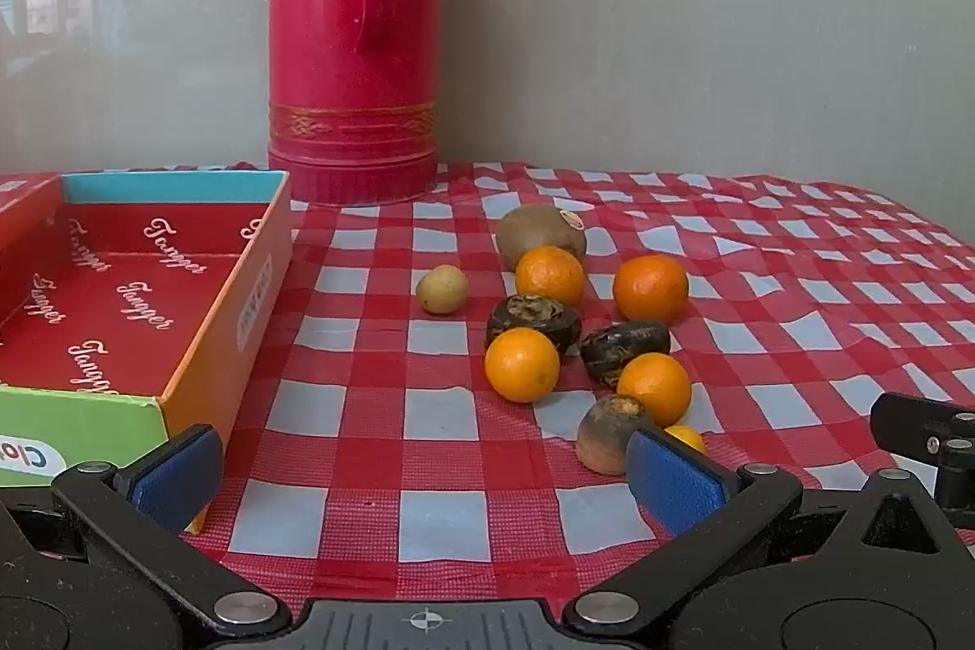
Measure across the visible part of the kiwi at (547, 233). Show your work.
Physical span ~ 5.2 cm
Edge pixels: (496, 239), (582, 229)
Apparent span = sqrt((582 - 496)**2 + (239 - 229)**2) = 87 px
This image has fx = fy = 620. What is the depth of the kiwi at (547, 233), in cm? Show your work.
Depth = focal length * physical span / apparent span = 620 * 5.2 / 87 = 37.1 cm
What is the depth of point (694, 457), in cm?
11.0
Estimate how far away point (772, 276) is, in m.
0.38
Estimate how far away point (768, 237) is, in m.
0.46
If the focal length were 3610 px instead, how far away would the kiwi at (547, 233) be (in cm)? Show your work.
Depth = focal length * physical span / apparent span = 3610 * 5.2 / 87 = 215.8 cm
